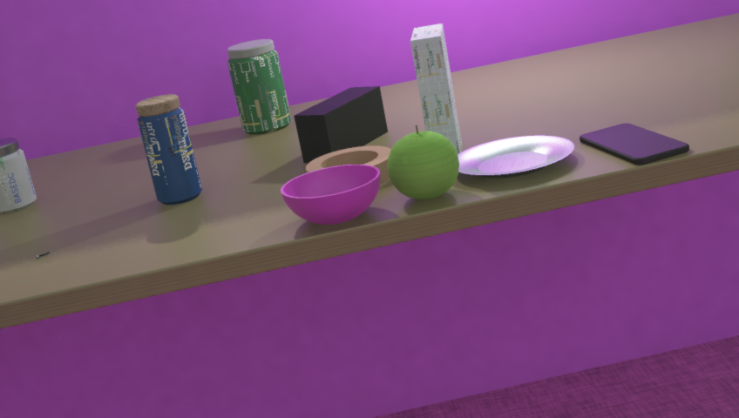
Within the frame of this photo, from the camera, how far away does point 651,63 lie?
1.780 meters

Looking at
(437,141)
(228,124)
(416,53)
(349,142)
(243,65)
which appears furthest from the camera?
(228,124)

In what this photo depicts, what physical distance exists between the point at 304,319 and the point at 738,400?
789 mm

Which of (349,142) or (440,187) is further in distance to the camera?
(349,142)

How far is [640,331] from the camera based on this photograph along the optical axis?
221.1cm

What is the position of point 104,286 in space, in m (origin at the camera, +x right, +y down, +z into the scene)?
(-0.295, 0.086, 1.271)

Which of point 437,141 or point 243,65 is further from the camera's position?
point 243,65

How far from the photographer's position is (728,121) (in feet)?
4.636

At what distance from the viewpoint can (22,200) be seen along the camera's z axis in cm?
162.2

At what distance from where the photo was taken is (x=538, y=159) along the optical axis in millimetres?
1392

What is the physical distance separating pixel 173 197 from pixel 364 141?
11.40 inches

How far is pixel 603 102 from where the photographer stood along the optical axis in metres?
1.609

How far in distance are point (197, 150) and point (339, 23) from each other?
367 millimetres

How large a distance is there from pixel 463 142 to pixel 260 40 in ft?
1.446

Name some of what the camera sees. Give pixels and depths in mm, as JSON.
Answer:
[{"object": "block", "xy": [341, 122], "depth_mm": 1575}, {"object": "plate", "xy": [513, 156], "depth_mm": 1425}]

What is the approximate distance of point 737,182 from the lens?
2.146 metres

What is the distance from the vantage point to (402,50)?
6.547 feet

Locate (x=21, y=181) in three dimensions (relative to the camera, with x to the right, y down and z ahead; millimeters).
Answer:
(-494, -39, 1619)
